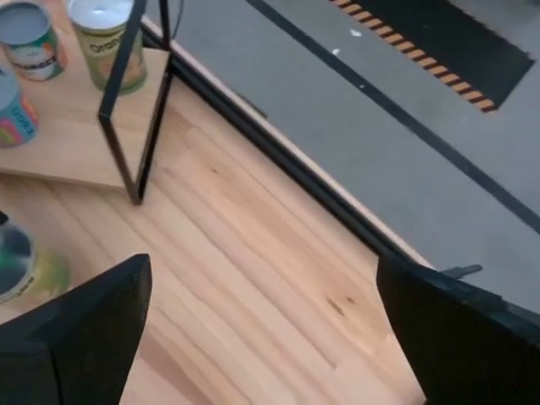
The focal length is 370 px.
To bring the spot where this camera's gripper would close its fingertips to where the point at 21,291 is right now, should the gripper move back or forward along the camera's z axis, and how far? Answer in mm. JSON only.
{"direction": "forward", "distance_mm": 183}

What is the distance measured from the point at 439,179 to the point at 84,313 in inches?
66.73

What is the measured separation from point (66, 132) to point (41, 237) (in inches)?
4.85

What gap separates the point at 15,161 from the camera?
372mm

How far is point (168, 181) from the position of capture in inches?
17.53

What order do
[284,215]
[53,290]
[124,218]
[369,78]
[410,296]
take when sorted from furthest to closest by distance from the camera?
[369,78]
[284,215]
[124,218]
[53,290]
[410,296]

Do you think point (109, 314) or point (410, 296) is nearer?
point (109, 314)

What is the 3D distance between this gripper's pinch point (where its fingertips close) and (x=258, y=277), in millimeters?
321

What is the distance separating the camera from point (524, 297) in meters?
1.467

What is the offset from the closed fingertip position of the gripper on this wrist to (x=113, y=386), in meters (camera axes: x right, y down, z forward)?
(-0.035, 0.022, -0.031)

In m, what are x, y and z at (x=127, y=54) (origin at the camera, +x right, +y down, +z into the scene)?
(-0.115, -0.120, 0.286)

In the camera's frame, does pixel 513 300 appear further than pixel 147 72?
Yes

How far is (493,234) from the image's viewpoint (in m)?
1.542

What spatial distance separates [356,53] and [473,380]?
1.891m

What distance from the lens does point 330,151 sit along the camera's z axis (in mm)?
1546

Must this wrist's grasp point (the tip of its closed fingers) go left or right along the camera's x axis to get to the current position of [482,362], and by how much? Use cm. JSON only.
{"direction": "right", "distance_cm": 4.0}

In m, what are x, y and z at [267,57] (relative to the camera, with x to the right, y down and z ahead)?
(-0.017, -0.660, 1.682)

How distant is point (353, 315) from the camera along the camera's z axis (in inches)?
16.91

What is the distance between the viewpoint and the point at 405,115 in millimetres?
1687

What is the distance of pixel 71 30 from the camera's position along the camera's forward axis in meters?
0.502

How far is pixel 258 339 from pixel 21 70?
0.407 m

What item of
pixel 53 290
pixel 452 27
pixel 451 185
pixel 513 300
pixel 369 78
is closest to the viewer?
pixel 53 290

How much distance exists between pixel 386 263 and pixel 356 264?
0.356m

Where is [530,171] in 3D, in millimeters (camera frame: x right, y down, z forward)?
(1125, -134, 1699)

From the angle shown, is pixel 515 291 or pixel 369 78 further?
pixel 369 78

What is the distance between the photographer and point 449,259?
1464 millimetres

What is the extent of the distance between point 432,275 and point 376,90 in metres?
1.757
